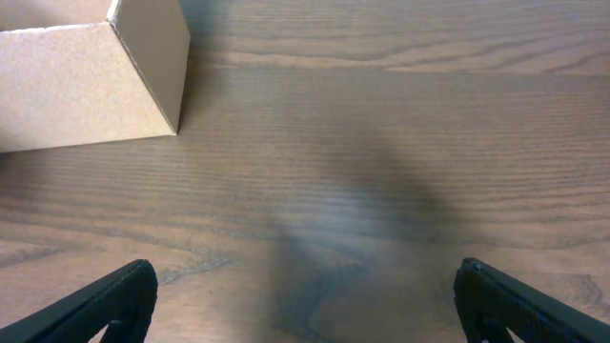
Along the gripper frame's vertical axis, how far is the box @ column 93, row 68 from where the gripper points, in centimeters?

up 5.0 cm

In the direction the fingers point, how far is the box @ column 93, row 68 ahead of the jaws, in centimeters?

roughly 12.4 cm

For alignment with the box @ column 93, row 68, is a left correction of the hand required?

yep

